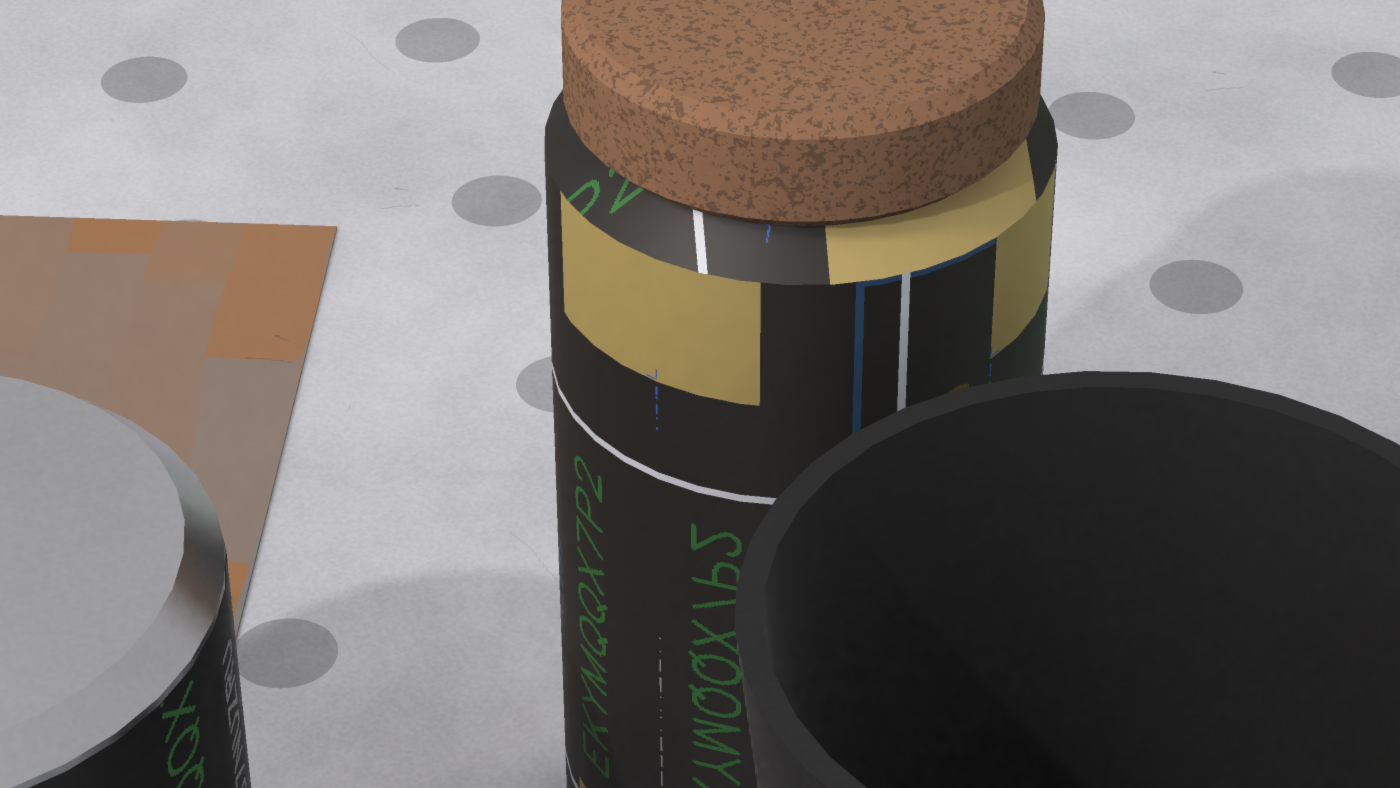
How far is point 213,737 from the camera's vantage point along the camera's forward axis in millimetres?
400

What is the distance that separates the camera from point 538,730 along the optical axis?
538 mm

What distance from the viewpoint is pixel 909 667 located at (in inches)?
16.76

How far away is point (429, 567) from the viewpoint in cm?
56.7

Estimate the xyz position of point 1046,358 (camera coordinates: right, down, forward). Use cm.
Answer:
(5.7, -0.6, 60.9)

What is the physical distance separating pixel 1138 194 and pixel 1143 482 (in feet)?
0.757

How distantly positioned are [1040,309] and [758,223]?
0.145 ft

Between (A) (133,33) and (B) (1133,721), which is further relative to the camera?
(A) (133,33)

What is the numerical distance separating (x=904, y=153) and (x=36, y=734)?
116mm

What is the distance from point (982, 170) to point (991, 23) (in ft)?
0.057

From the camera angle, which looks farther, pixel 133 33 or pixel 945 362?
pixel 133 33

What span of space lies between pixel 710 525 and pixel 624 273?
0.035 meters

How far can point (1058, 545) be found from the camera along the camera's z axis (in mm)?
426

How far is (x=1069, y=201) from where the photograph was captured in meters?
0.645

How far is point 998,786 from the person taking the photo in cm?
44.2

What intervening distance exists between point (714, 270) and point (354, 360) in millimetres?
196

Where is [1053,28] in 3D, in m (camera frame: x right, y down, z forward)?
(0.066, -0.068, 0.690)

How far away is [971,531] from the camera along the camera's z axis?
16.60 inches

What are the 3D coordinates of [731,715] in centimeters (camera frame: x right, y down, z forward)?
(0.4, 4.0, 46.2)

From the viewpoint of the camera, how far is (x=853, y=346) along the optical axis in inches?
16.81
